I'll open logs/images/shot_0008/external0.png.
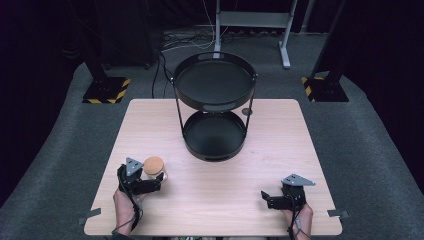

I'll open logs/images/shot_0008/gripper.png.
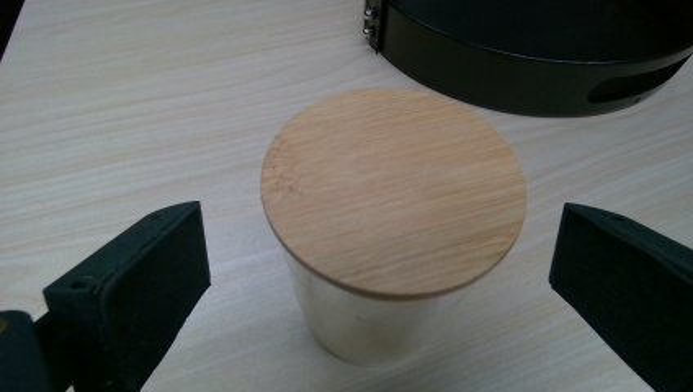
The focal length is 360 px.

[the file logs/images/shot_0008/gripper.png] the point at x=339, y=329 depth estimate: 11 cm
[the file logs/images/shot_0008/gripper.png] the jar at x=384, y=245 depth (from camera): 8 cm
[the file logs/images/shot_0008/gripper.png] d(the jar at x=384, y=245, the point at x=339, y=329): 4 cm
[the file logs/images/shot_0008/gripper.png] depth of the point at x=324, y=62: 27 cm
